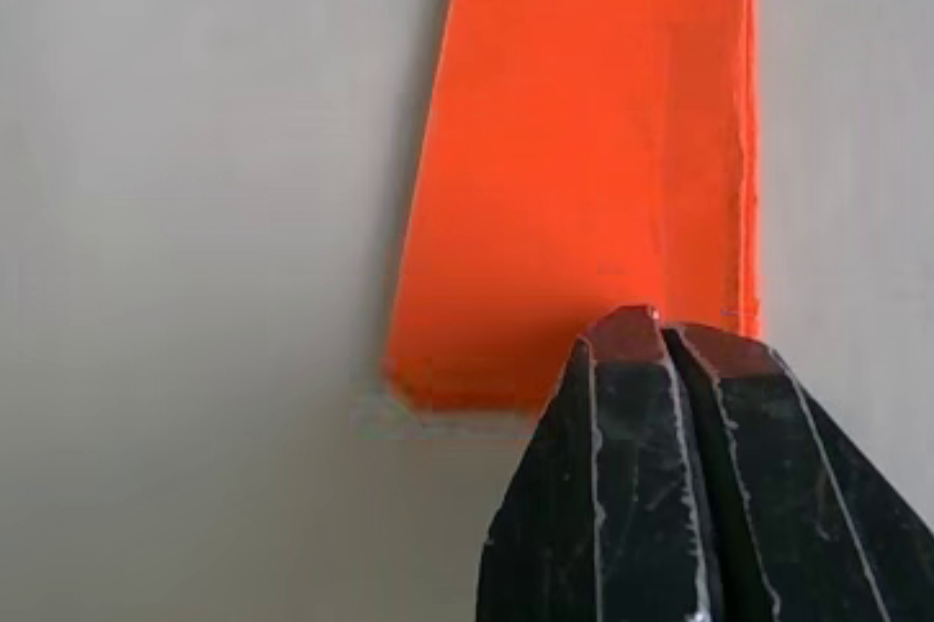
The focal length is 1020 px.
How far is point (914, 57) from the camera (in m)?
0.129
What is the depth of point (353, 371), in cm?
11.8
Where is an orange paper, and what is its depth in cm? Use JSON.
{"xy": [587, 163], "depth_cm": 11.7}
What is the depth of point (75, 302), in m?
0.122
